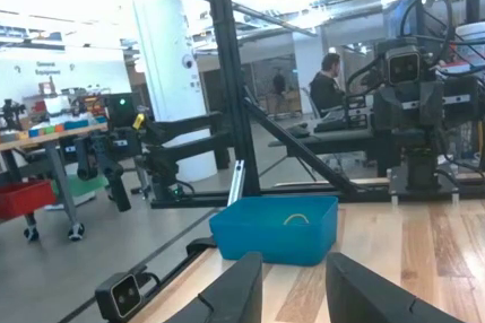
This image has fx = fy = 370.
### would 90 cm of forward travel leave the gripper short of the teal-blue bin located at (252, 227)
Nope

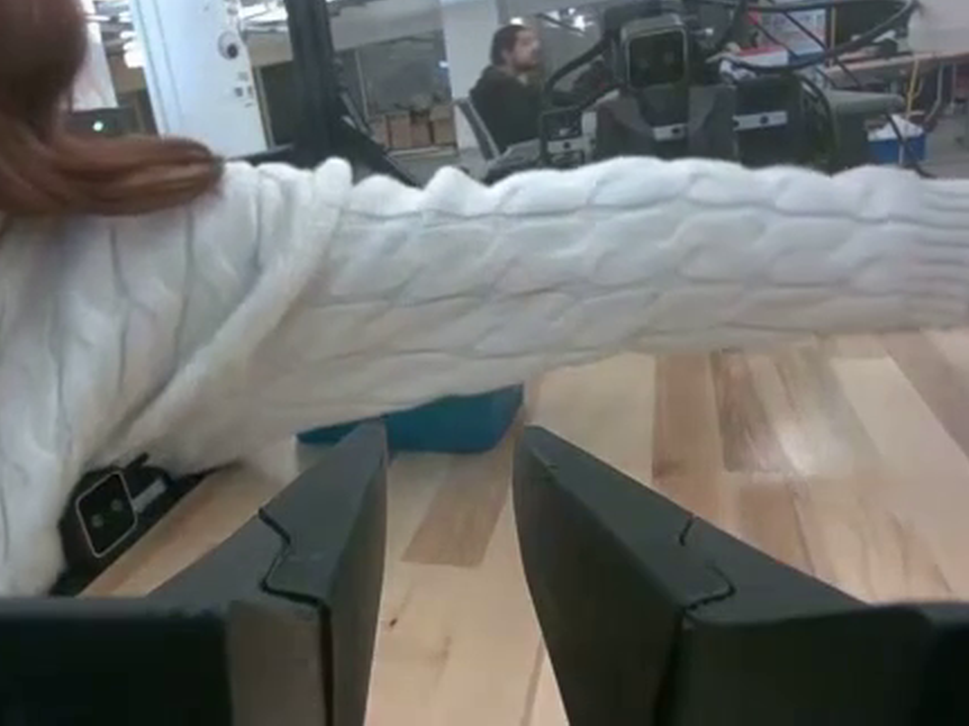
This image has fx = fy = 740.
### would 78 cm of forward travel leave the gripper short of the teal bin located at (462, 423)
Nope

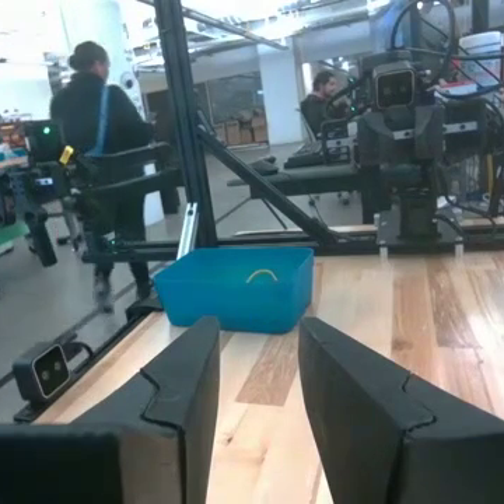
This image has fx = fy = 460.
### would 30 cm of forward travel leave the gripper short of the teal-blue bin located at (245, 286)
Yep

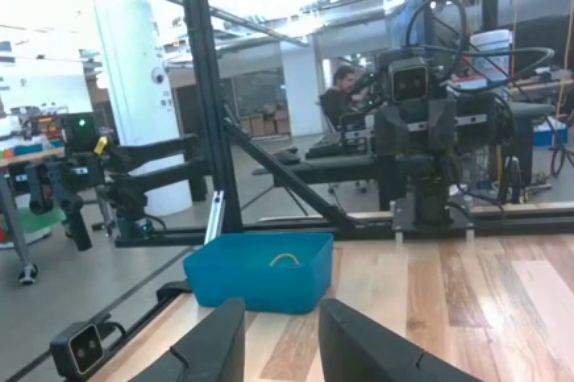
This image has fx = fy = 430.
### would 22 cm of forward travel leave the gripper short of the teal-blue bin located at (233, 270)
Yep

